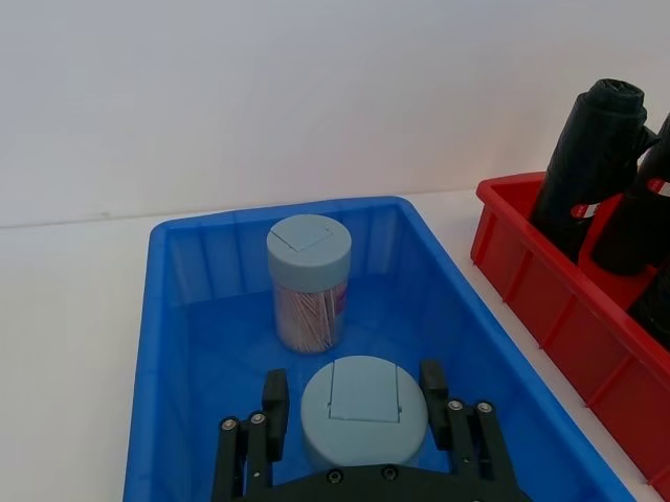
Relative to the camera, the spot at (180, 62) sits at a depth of 30.6 centimeters.
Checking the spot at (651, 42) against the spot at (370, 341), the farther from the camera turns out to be the spot at (651, 42).
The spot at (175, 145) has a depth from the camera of 34.4 centimeters.
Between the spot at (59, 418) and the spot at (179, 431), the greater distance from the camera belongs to the spot at (59, 418).
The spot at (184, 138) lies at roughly 34.3 centimeters from the camera.
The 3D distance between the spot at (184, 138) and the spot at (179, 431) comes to 23.6 centimeters.
